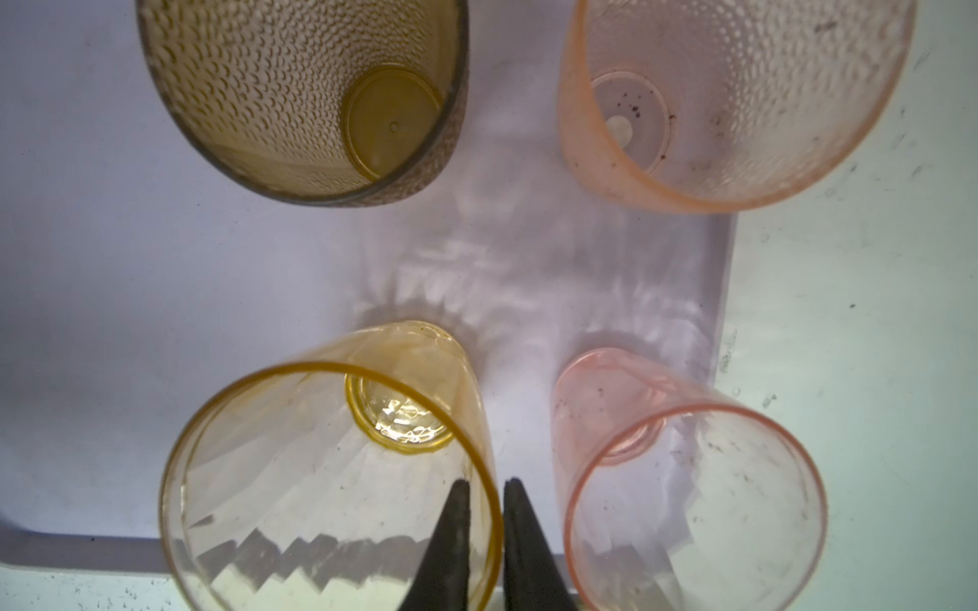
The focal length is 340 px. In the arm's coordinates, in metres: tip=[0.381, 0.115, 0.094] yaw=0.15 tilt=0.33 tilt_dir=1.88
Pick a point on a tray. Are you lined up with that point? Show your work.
Tray: at (174, 281)
Spot straight below the gripper: (492, 384)
Offset right in the image ~ -0.150 m
Offset up in the image ~ 0.049 m
Image right, in the arm's axes = (cos(yaw), sin(yaw)) = (cos(0.15), sin(0.15)) = (0.989, 0.149)
Image up, in the arm's axes = (-sin(yaw), cos(yaw)) = (-0.149, 0.989)
Move = offset right * image right + offset up * image up = -0.150 * (0.989, 0.149) + 0.049 * (-0.149, 0.989) = (-0.156, 0.026) m
Target = tip + move = (0.381, 0.115) + (-0.156, 0.026) = (0.225, 0.141) m
Distance to move = sqrt((-0.156)**2 + 0.026**2) = 0.158 m
Lined up (within 0.02 m)? 0.158 >= 0.02, so no
